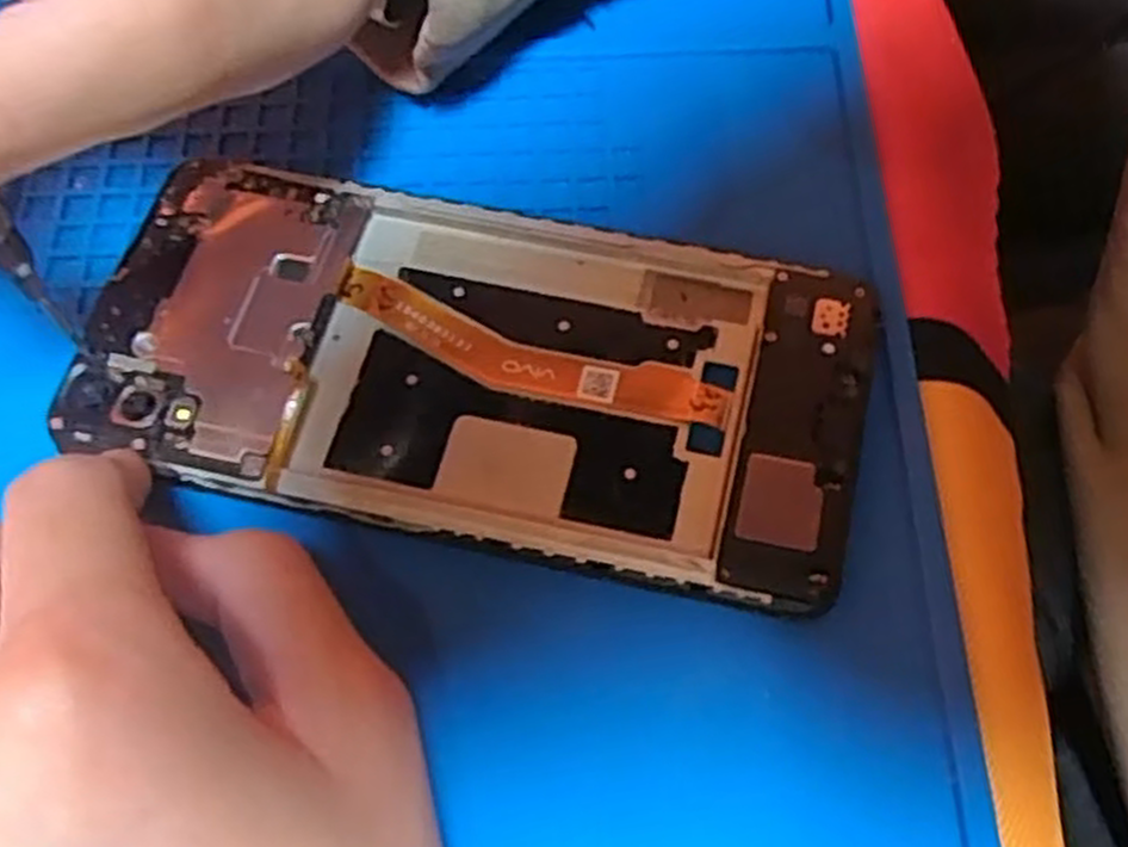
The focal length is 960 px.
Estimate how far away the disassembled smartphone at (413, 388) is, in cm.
18.6
